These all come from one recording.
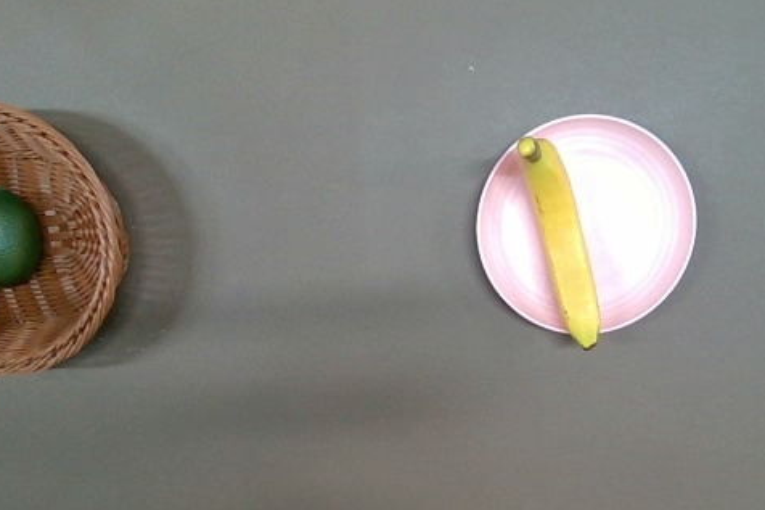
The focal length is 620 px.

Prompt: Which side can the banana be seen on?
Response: right

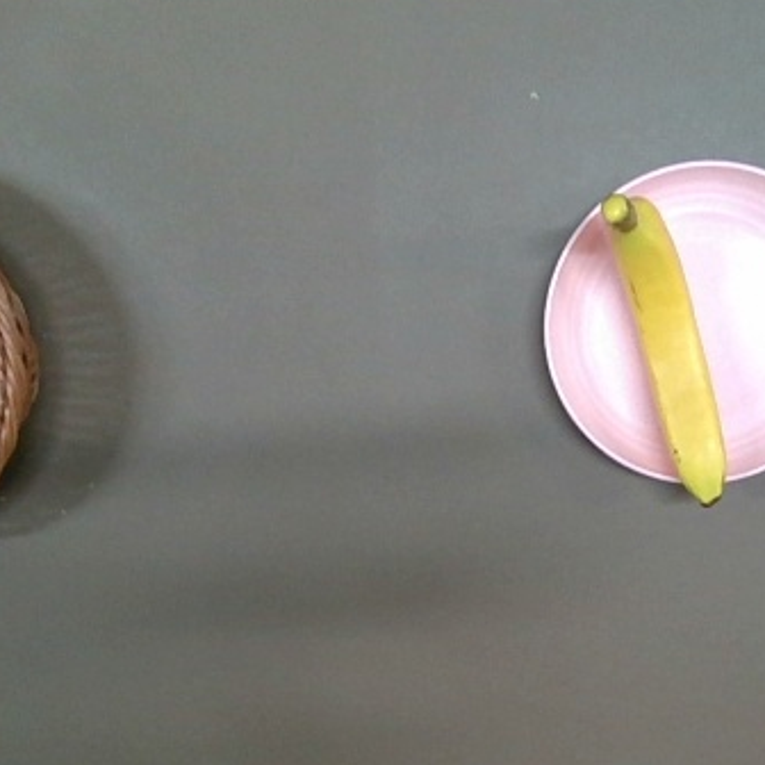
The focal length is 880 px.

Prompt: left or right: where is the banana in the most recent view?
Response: right

